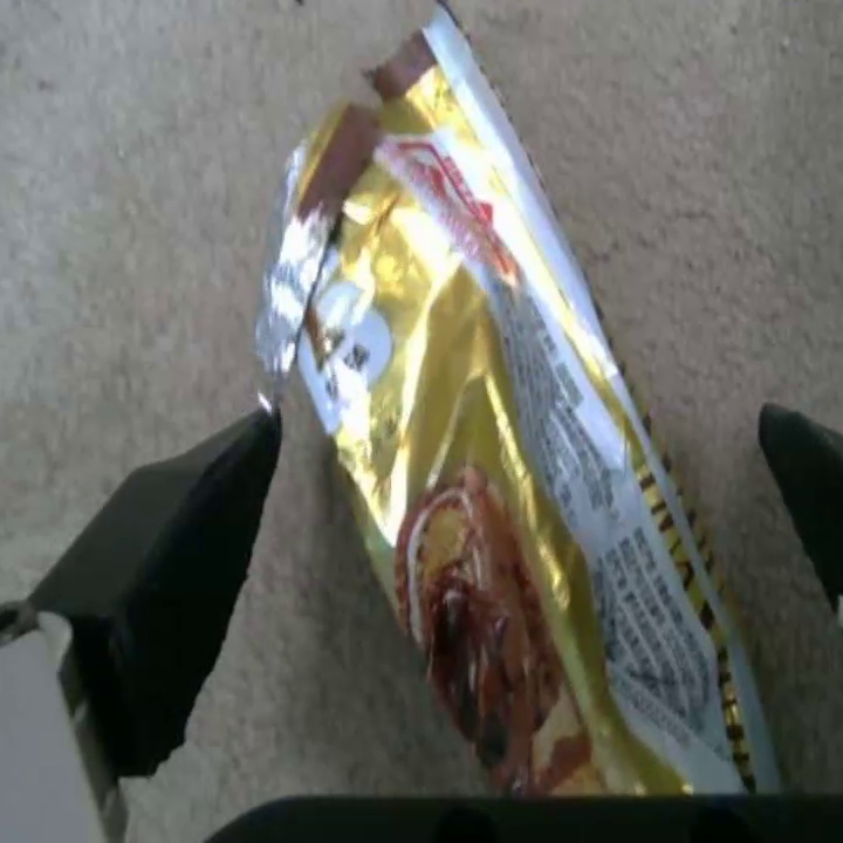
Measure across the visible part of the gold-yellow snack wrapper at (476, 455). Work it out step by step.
Physical span ~ 6.1 cm
Opposite edges: (356, 511), (626, 386)
Apparent span = sqrt((626 - 356)**2 + (511 - 386)**2) = 298 px
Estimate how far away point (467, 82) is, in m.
0.131
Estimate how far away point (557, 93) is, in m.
0.147
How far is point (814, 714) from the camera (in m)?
0.134
